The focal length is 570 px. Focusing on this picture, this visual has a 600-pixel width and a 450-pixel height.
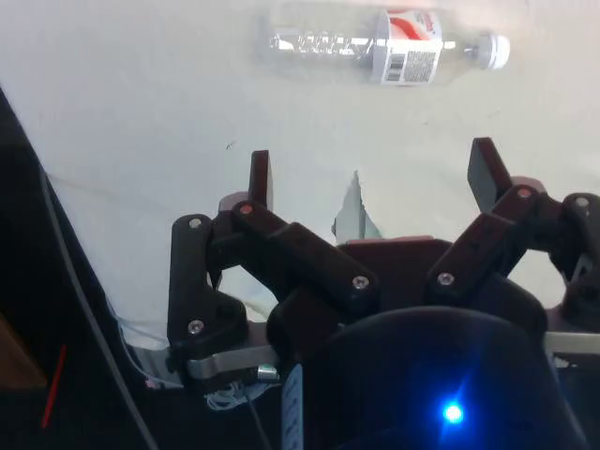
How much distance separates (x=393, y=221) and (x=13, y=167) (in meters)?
0.732

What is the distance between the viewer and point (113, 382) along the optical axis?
1147 millimetres

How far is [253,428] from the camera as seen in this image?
1.124 m

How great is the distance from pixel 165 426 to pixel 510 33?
3.013ft

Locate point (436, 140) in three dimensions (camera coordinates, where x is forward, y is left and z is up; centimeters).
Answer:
(66.5, -15.7, 11.1)

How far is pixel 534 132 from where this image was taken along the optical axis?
66.3 cm

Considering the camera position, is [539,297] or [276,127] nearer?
[276,127]

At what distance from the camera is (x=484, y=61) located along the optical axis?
1.792 feet

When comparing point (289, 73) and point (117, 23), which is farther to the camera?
point (289, 73)

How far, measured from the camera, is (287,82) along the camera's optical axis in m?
0.601

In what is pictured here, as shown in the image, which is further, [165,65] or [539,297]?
[539,297]

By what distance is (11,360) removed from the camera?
1.028 metres

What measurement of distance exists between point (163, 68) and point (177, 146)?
0.327ft

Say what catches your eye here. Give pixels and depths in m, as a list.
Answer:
- bottle (384, 47): 0.518 m

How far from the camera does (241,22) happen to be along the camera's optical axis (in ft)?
1.807

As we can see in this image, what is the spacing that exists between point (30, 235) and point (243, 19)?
0.801 m

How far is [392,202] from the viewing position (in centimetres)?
73.7

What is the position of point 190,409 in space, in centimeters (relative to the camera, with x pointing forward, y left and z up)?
(112.8, 21.8, -34.1)
